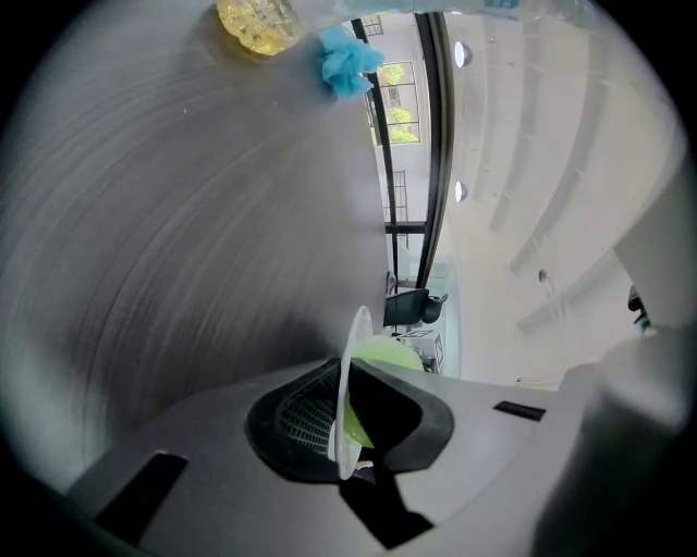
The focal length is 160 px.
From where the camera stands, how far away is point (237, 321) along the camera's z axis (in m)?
0.068

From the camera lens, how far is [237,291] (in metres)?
0.069

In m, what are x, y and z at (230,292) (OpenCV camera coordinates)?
(-0.052, 0.006, 0.065)

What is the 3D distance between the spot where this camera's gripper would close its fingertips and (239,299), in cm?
8.4

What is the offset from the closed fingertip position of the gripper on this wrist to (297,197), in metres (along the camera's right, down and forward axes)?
(-0.044, -0.114, 0.002)

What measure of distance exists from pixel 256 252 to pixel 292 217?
4.2 centimetres

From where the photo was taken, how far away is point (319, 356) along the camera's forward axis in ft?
0.497

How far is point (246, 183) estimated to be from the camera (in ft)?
0.222

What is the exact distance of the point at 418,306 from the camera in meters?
0.954

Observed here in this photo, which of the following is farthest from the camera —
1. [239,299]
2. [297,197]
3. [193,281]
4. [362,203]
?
[362,203]

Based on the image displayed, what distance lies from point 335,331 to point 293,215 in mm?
140

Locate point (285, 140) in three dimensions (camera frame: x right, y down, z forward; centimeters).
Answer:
(-4.2, -9.5, 8.9)

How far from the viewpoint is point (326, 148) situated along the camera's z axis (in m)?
0.145

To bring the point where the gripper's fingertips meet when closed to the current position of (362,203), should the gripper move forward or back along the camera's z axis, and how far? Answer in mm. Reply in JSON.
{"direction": "forward", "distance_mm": 188}

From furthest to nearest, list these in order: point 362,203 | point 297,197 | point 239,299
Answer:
point 362,203
point 297,197
point 239,299

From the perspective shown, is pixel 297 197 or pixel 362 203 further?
pixel 362 203

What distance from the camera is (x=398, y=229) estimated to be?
2.318 feet

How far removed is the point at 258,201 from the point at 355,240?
19.6cm

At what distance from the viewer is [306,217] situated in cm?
12.5

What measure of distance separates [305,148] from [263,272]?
10.8cm

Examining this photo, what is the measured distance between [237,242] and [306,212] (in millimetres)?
70

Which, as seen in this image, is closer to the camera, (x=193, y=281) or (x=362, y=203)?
(x=193, y=281)

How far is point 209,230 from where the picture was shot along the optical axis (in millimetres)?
53

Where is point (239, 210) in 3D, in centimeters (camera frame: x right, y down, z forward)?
(-5.1, -3.2, 6.6)

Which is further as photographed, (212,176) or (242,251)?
(242,251)

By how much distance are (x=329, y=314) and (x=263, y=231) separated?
115mm
